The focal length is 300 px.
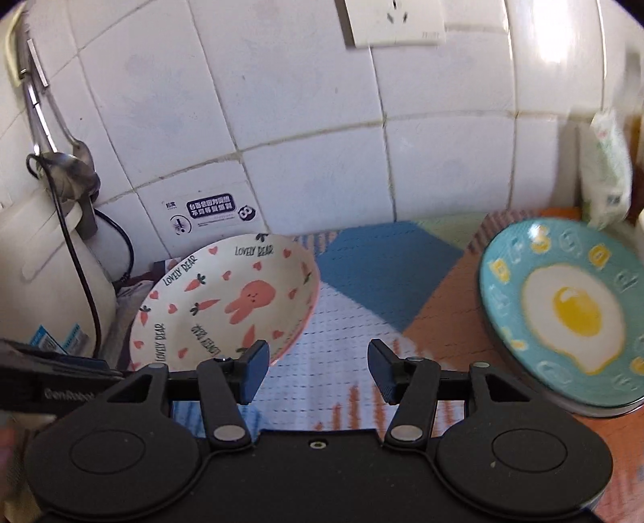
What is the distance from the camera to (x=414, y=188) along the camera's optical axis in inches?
11.98

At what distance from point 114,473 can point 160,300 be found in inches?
11.64

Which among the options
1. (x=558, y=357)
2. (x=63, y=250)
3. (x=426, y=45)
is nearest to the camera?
(x=558, y=357)

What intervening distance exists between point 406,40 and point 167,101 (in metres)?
0.239

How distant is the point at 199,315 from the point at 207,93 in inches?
8.90

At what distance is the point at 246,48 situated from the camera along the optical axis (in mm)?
208

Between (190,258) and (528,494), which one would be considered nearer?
(528,494)

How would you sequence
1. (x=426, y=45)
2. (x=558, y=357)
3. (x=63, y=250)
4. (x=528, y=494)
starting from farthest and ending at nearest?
(x=63, y=250) > (x=426, y=45) > (x=558, y=357) > (x=528, y=494)

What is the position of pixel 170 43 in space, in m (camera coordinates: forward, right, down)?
(0.195, -0.141, -0.229)

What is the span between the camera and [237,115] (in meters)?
0.256

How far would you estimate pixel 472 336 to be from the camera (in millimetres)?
211

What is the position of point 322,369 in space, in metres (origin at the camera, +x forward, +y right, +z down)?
(0.225, 0.004, 0.068)

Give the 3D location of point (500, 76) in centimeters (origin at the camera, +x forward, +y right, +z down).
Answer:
(20.4, 18.1, -20.2)

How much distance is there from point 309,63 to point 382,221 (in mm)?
190

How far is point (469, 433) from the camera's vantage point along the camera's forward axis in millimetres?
53

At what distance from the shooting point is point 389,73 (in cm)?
22.2

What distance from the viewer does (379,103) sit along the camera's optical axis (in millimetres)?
244

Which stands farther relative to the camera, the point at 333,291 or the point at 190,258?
the point at 190,258

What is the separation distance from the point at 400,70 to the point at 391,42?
1.14 inches

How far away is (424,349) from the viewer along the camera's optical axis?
21.5 centimetres

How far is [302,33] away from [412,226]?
0.756 ft

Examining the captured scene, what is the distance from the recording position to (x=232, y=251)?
0.331 m

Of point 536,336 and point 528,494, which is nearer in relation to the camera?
point 528,494
